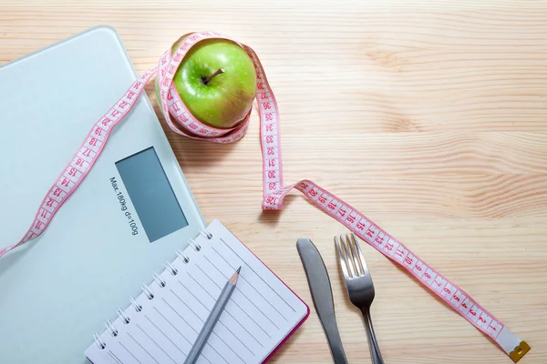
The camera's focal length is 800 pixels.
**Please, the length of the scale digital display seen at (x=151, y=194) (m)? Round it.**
0.07 m

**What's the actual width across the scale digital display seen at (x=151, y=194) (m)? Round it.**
0.03 m

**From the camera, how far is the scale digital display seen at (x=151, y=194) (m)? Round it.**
0.62 m

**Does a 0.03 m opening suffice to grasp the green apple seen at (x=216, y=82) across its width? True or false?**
false

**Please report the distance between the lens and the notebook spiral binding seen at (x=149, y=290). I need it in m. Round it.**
0.61 m

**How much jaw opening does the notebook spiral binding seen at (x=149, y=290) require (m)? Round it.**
0.01 m

